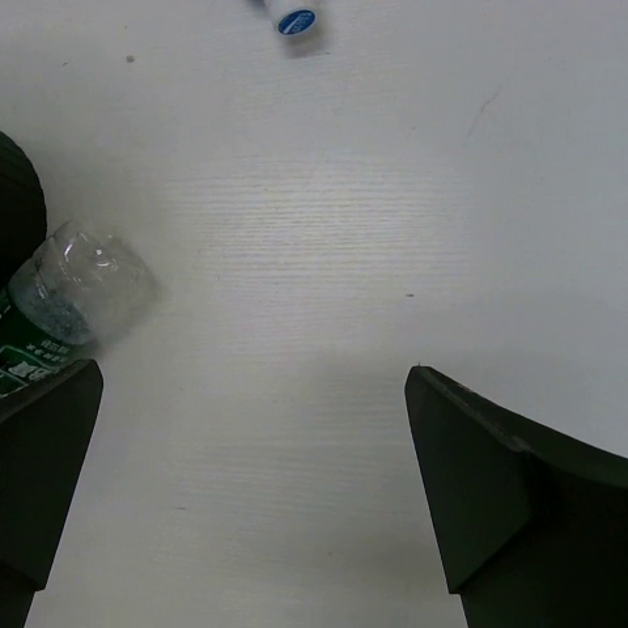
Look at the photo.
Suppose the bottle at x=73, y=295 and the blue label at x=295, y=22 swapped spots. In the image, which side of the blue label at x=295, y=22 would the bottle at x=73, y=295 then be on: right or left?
right
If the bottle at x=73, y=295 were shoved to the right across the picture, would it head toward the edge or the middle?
the middle
